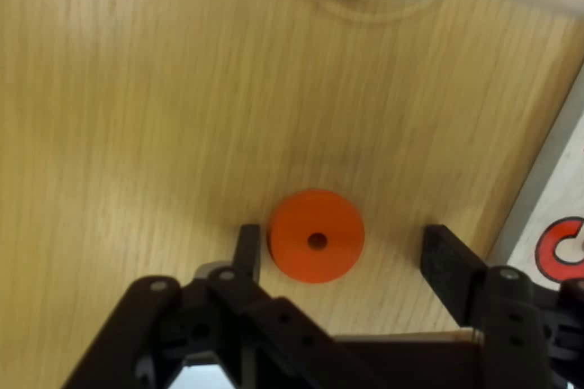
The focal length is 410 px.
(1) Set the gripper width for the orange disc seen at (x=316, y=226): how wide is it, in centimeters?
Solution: 4 cm
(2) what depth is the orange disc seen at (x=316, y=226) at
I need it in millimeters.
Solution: 152 mm
